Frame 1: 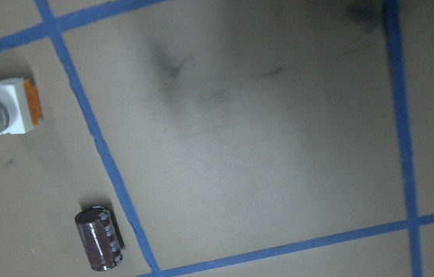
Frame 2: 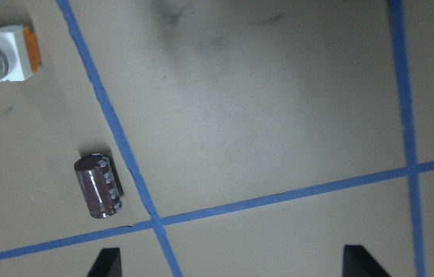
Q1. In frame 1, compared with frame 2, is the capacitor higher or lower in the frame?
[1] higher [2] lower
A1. 2

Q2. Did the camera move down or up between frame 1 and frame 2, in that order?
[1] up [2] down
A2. 2

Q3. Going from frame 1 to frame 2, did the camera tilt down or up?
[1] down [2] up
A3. 1

